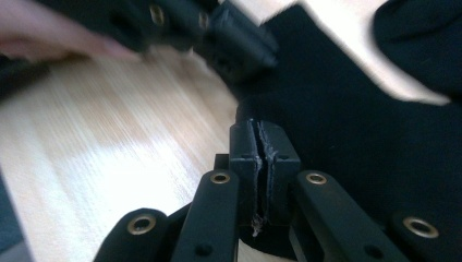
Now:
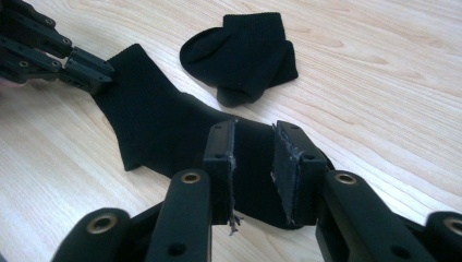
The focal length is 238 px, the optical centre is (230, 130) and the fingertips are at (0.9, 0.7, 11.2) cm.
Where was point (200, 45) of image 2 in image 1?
[417, 10]
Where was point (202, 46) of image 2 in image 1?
[421, 12]
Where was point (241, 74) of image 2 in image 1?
out of view
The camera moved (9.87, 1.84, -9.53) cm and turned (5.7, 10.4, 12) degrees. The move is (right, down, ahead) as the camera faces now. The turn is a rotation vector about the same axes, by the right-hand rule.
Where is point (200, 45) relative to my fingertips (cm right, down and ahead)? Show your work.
In image 1: (417, 10)
Lens distortion: small
With the camera's turn undone = (417, 10) rotated by (-5.7, -10.4, -12) degrees = (328, 22)
Shift in x = 328 - 200 = 128 px
Pixels from centre = 328 - 230 = 98 px
Depth = (focal length · move right - pixels from centre · move ahead) / shift = (238 · 9.87 - 98 · (-9.53)) / 128 = (2349.06 - (-933.94)) / 128 = 3283 / 128 = 25.6 cm
Right of the camera = (x - centre x) · depth / focal length = (200 - 230) · 25.6 / 238 = -3.2 cm
Down from the camera = (y - centre y) · depth / focal length = (45 - 130) · 25.6 / 238 = -9.1 cm
From the fingertips = (right, down, depth) - fingertips = (-3.2, -9.1, 25.6) - (0.9, 0.7, 11.2) = (-4.1, -9.8, 14.4) cm
Between the fingers? no
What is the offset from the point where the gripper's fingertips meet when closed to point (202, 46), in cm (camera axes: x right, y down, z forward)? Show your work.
In image 1: (421, 12)
Lens distortion: small
With the camera's turn undone = (421, 12) rotated by (-5.7, -10.4, -12) degrees = (331, 23)
Shift in x = 331 - 202 = 129 px
Pixels from centre = 331 - 230 = 101 px
Depth = (focal length · move right - pixels from centre · move ahead) / shift = (238 · 9.87 - 101 · (-9.53)) / 129 = (2349.06 - (-962.53)) / 129 = 3311.59 / 129 = 25.7 cm
Right of the camera = (x - centre x) · depth / focal length = (202 - 230) · 25.7 / 238 = -3.0 cm
Down from the camera = (y - centre y) · depth / focal length = (46 - 130) · 25.7 / 238 = -9.1 cm
From the fingertips = (right, down, depth) - fingertips = (-3.0, -9.1, 25.7) - (0.9, 0.7, 11.2) = (-3.9, -9.8, 14.5) cm
Between the fingers? no
